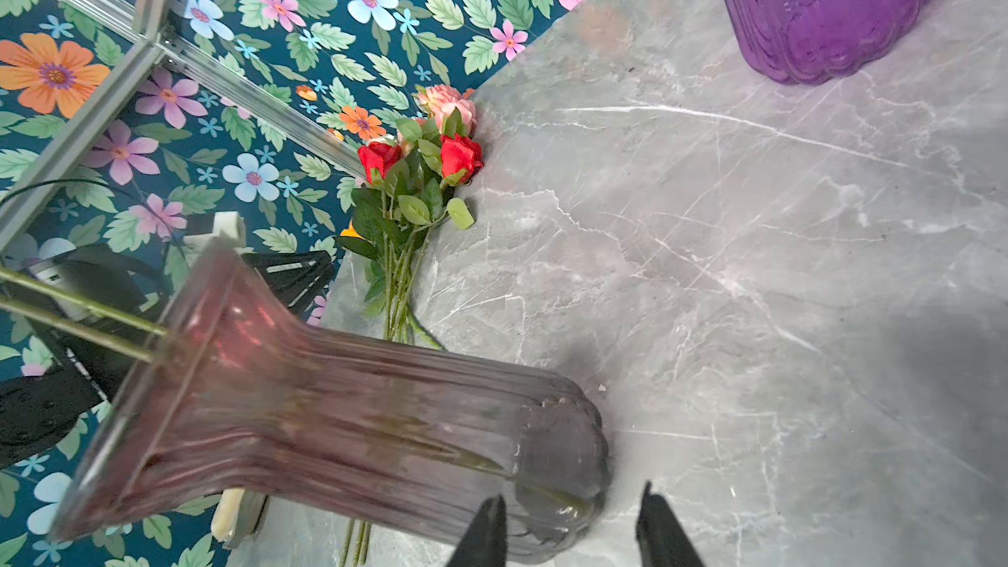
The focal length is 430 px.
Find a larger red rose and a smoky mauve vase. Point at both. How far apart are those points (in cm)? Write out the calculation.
Larger red rose: at (461, 151), depth ≈ 51.4 cm
Smoky mauve vase: at (380, 432), depth ≈ 18.3 cm
Offset in the image plane ≈ 20.4 cm
Depth offset = 51.4 − 18.3 = 33.1 cm
Distance = √(offset in the image plane² + depth offset²) = √(20.4² + 33.1²) = 38.9 cm
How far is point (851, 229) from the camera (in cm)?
21.6
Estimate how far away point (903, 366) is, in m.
0.181
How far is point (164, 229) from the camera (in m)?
0.686
